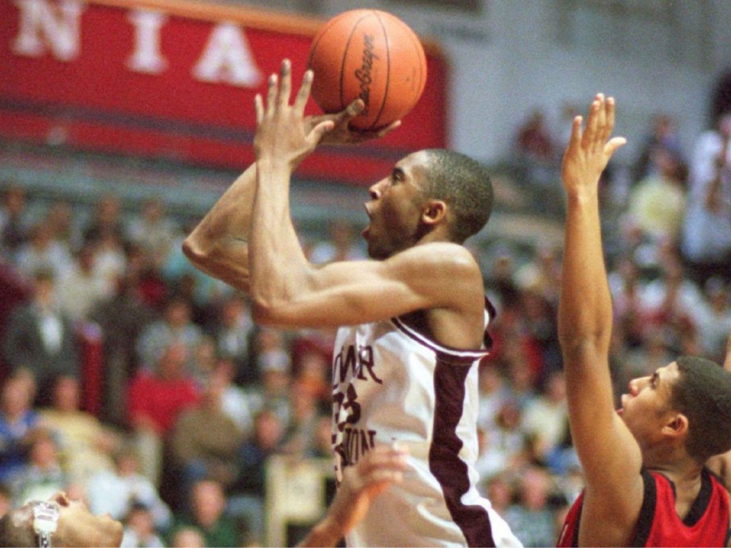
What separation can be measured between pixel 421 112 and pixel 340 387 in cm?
2170

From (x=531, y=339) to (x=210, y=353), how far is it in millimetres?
4520

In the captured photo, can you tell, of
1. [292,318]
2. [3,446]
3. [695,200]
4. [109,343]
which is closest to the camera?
[292,318]

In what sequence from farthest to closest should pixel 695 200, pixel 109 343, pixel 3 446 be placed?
pixel 695 200 → pixel 109 343 → pixel 3 446

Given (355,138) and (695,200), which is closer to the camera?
(355,138)

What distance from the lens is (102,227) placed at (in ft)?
66.2

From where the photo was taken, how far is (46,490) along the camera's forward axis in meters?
14.3

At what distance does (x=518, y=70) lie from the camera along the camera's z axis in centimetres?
3335

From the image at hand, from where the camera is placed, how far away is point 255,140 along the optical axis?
6.22 metres

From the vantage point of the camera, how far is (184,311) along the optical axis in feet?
61.1

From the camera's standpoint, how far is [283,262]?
5921 millimetres

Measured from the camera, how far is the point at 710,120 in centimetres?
3488

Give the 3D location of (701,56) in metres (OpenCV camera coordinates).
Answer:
(5.08, -3.29, 35.58)

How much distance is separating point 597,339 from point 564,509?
10522mm

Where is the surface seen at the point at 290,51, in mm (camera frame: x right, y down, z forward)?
(-833, -2475, 26217)

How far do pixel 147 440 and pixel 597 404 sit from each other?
35.6ft

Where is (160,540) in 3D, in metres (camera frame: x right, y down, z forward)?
(-1.28, 1.66, 14.71)

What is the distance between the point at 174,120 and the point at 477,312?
64.9ft

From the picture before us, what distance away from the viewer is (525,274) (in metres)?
24.5

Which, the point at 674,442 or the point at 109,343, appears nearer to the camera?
the point at 674,442

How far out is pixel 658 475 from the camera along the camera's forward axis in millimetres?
6300

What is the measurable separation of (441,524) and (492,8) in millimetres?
27439

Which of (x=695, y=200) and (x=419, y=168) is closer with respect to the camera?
(x=419, y=168)
